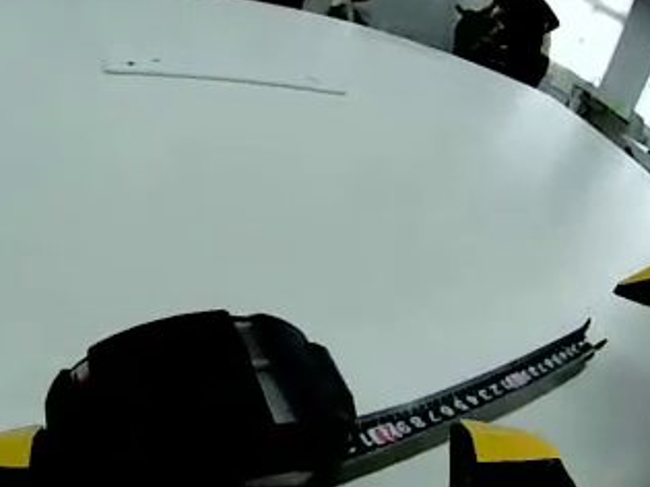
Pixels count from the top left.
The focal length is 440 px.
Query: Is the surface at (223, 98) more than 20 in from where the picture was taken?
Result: No.
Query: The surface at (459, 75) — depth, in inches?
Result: 38.5 in.
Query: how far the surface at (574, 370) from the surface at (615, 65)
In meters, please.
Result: 5.781 m.
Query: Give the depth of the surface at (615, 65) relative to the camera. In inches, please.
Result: 168.3 in.
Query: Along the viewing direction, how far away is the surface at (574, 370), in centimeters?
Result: 26.8 cm.
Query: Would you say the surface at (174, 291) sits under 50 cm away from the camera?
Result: Yes.
